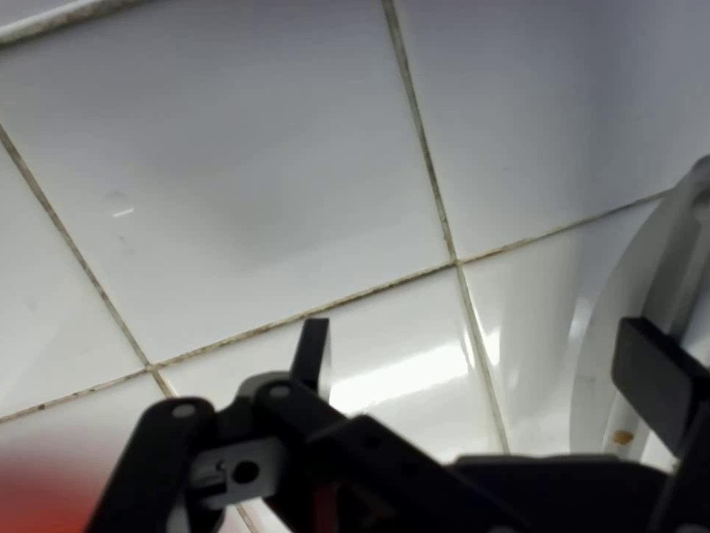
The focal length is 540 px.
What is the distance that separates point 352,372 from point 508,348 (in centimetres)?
6.0

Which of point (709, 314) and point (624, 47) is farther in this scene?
point (624, 47)

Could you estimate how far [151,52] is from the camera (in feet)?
0.486

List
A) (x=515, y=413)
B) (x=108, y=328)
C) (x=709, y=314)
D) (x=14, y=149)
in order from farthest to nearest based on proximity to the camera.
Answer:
(x=515, y=413) → (x=108, y=328) → (x=14, y=149) → (x=709, y=314)

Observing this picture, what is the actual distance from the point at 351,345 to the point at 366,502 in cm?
11.3

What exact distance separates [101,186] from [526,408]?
6.88 inches

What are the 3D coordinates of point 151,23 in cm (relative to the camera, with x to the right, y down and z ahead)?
(-5.3, -6.4, 14.5)

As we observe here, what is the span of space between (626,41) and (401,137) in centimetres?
7.3

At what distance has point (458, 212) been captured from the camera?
0.583 feet

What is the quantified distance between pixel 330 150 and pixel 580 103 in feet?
0.260

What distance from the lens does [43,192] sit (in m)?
0.161

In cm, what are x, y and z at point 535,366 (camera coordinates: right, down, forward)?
(7.1, 3.9, 20.9)

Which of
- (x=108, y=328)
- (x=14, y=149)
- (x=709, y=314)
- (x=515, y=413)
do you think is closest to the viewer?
(x=709, y=314)

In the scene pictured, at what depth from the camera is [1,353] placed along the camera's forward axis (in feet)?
0.596

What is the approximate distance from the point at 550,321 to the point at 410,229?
68 millimetres

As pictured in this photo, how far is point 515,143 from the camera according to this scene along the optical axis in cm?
17.0

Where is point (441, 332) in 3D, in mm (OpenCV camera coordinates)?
(32, 24, 198)

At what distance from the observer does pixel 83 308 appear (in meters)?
0.178

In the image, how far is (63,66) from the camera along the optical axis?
0.147 metres

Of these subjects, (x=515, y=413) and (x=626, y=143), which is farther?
(x=515, y=413)

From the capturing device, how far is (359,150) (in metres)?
0.166

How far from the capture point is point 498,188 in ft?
0.576

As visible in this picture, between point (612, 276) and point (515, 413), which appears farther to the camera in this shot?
point (515, 413)
